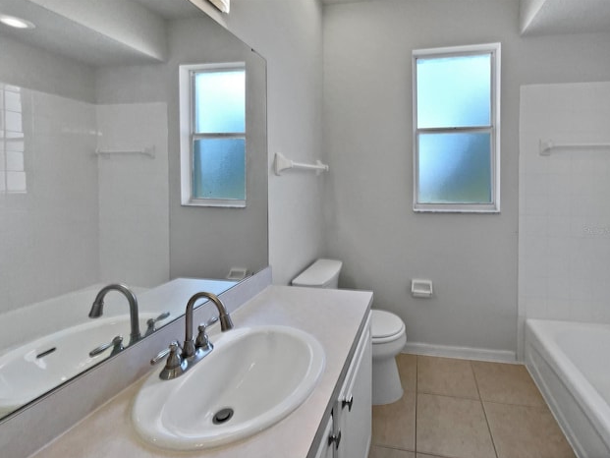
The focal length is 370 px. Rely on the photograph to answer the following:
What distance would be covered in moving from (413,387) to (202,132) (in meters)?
2.03

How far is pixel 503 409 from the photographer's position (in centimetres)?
214

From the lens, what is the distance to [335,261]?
9.07 ft

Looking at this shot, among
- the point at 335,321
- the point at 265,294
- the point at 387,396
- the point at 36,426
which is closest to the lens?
the point at 36,426

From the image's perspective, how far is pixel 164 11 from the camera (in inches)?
44.0

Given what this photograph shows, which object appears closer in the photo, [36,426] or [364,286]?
[36,426]

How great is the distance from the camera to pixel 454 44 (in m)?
2.64

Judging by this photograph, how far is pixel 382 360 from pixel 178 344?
4.98 feet

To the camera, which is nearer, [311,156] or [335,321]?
[335,321]

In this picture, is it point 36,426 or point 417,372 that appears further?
point 417,372

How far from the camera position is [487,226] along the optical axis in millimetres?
2659

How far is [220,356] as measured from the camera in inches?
43.8

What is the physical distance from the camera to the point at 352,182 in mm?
2900

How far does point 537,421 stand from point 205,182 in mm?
2163

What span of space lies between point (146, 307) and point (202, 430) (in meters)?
0.37

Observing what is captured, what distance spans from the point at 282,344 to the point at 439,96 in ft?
7.69

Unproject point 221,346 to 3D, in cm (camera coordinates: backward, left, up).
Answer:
(-113, 26, -36)

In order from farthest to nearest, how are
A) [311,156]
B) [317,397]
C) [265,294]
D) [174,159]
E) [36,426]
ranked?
[311,156] → [265,294] → [174,159] → [317,397] → [36,426]

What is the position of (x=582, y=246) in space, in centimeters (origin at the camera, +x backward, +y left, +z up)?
(-251, -189, -12)

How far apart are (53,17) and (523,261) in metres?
2.85

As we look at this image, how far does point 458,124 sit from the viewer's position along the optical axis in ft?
8.98

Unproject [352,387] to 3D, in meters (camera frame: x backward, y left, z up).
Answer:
(-1.24, -0.16, -0.53)

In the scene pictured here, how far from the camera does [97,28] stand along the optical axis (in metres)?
0.87
